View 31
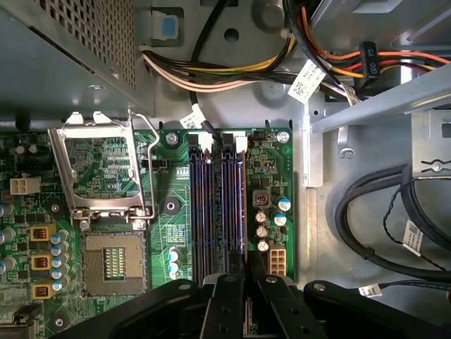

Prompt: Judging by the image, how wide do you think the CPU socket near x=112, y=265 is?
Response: 4.1 cm.

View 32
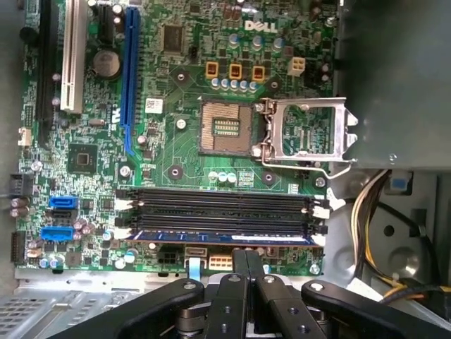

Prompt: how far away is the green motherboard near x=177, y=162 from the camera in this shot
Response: 22.0 cm.

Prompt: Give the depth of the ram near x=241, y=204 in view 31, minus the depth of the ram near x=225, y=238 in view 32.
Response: -3.7 cm.

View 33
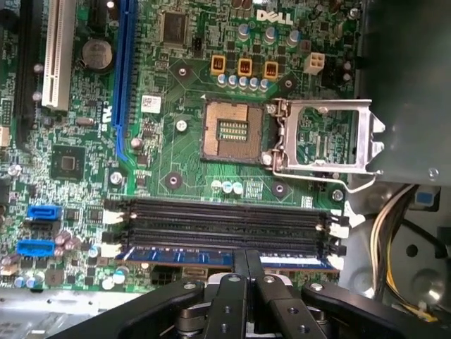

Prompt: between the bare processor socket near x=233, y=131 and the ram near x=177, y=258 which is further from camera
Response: The bare processor socket.

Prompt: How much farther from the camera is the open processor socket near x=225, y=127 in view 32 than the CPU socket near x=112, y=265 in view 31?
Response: 4.2 cm.

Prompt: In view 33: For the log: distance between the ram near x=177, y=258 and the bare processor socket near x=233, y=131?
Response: 9.2 cm.

